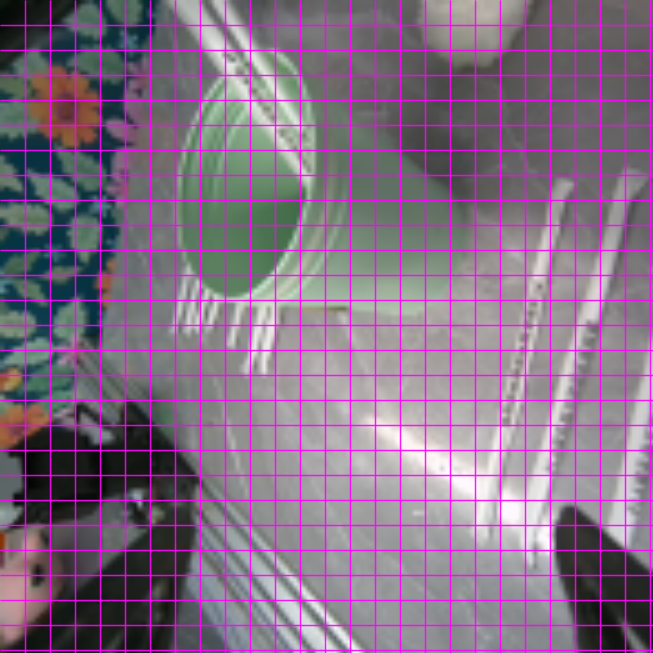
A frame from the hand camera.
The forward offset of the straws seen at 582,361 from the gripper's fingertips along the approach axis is 12.3 centimetres.
